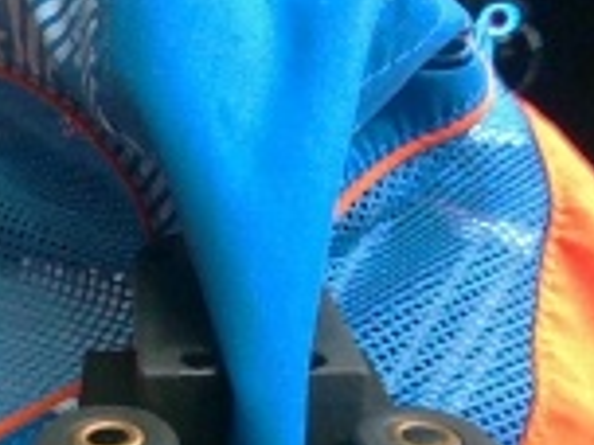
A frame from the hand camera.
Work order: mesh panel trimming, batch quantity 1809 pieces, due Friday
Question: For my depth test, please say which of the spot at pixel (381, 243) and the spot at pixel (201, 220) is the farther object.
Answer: The spot at pixel (381, 243) is the farther one.

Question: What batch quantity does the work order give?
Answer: 1809 pieces

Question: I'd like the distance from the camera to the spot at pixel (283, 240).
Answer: I'd say 9.1 cm.

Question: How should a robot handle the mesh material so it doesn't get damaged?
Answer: Lift gently and avoid snagging it

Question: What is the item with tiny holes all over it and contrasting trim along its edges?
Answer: Blue mesh fabric with orange trim

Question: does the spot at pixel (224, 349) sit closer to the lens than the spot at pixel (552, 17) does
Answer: Yes

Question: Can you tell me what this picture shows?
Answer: A close-up of a black gripper at a piece of blue fabric, with blue mesh, orange trim and a bright orange section behind it.

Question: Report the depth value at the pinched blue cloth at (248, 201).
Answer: Estimated at 9.3 cm.

